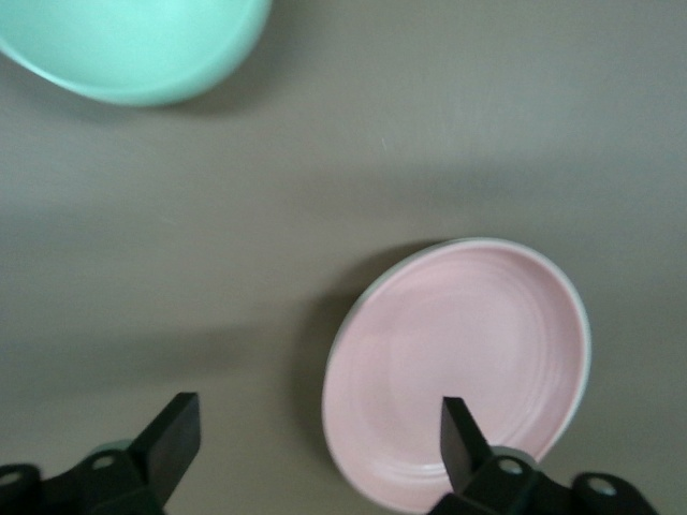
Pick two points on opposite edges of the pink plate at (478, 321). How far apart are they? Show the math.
True size ≈ 19.2 cm
Edge pixels: (324, 426), (583, 308)
Apparent size = √((583 − 324)² + (426 − 308)²) = 285 px
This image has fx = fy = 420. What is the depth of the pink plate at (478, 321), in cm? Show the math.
Distance from the camera = focal length × true size ÷ apparent size = 420 × 19.2 ÷ 285 = 28.3 cm
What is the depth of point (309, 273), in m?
0.275
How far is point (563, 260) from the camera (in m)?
0.306
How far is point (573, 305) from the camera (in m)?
0.284
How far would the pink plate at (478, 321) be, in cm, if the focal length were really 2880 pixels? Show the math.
Distance from the camera = focal length × true size ÷ apparent size = 2880 × 19.2 ÷ 285 = 194.0 cm
